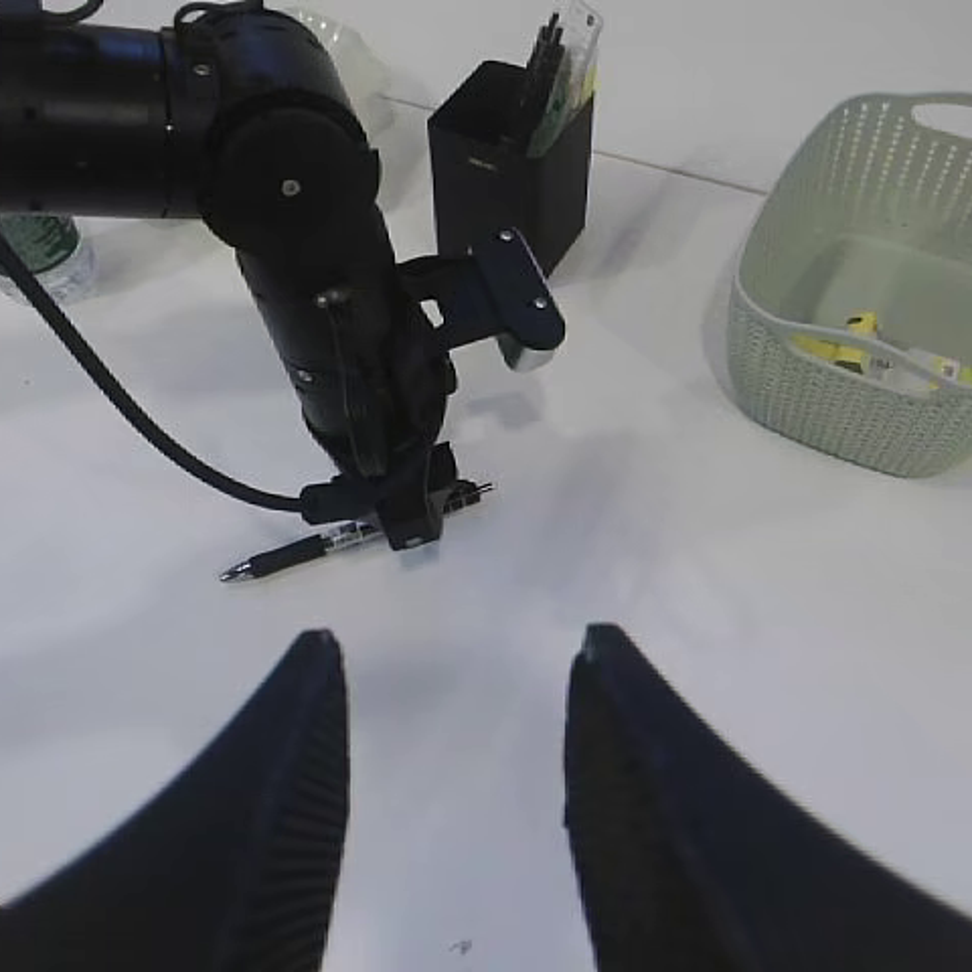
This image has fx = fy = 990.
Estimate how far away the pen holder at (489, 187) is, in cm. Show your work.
Actual size ≈ 9.7 cm
Edges: (433, 161), (588, 173)
Apparent size = √((588 − 433)² + (173 − 161)²) = 155 px
Depth = focal length × actual size / apparent size = 990 × 9.7 / 155 = 62.0 cm
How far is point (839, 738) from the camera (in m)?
0.440
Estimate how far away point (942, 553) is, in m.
0.494
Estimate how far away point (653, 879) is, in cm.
8.0
